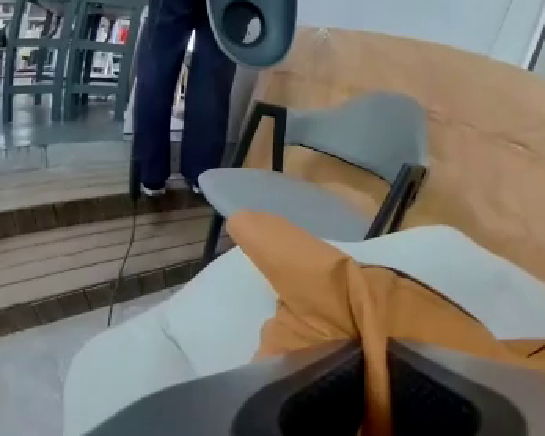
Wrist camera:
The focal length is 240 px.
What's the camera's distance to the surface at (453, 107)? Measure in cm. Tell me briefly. The camera sees the surface at (453, 107) at a depth of 51.5 centimetres.
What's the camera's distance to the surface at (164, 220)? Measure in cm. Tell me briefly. The camera sees the surface at (164, 220) at a depth of 98.7 centimetres.
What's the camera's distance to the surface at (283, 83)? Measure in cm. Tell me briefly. The camera sees the surface at (283, 83) at a depth of 108.2 centimetres.
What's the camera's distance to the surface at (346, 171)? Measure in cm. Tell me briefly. The camera sees the surface at (346, 171) at a depth of 85.7 centimetres.
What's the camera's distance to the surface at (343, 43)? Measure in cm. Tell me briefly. The camera sees the surface at (343, 43) at a depth of 80.2 centimetres.
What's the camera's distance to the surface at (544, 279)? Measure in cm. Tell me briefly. The camera sees the surface at (544, 279) at a depth of 35.0 centimetres.
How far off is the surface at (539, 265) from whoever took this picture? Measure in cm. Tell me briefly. The surface at (539, 265) lies at roughly 36.2 centimetres from the camera.
